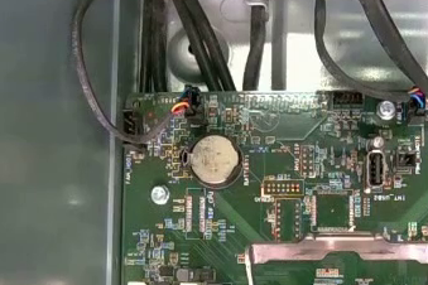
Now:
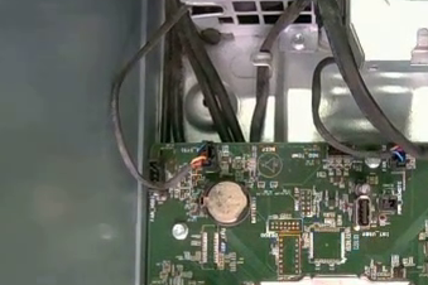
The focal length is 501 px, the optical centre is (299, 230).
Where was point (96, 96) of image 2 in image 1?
[52, 19]
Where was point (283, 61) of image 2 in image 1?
[281, 0]
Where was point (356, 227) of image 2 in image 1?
[367, 189]
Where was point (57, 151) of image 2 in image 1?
out of view
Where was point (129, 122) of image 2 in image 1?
[98, 63]
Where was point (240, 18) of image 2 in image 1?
out of view
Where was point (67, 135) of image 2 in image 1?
[7, 56]
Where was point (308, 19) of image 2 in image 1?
out of view
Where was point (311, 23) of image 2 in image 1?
out of view
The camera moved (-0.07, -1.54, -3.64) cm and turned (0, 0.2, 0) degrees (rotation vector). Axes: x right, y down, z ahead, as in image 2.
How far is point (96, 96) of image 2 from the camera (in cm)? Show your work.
In image 1: (52, 19)
Lens distortion: small
With the camera's turn undone = (52, 19) rotated by (0, -0.2, 0) degrees = (50, 19)
Disparity in y = 19 - 96 = -77 px
Pixels from centre = 19 - 230 = -211 px
Depth = (focal length · move down - pixels from centre · move ahead) / disparity = (501 · (-1.54) - (-211) · (-3.64)) / (-77) = (-771.54 - 768.04) / (-77) = -1539.58 / (-77) = 20.0 cm
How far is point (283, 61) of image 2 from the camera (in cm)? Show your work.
In image 1: (281, 0)
Lens distortion: small
With the camera's turn undone = (281, 0) rotated by (0, -0.2, 0) degrees = (279, 0)
Disparity in y = 0 - 61 = -61 px
Pixels from centre = 0 - 230 = -230 px
Depth = (focal length · move down - pixels from centre · move ahead) / disparity = (501 · (-1.54) - (-230) · (-3.64)) / (-61) = (-771.54 - 837.2) / (-61) = -1608.74 / (-61) = 26.4 cm
